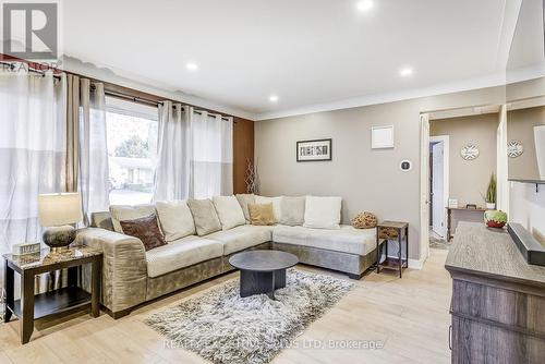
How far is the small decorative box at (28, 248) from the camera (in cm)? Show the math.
Edge pixels: (11, 250), (40, 247)
True span ≈ 24.3 cm
Span in the image = √((40 − 11)² + (250 − 247)²) = 29 px
Focal length ≈ 290 px
Depth = focal length × true span ÷ span in the image = 290 × 24.3 ÷ 29 = 243.0 cm
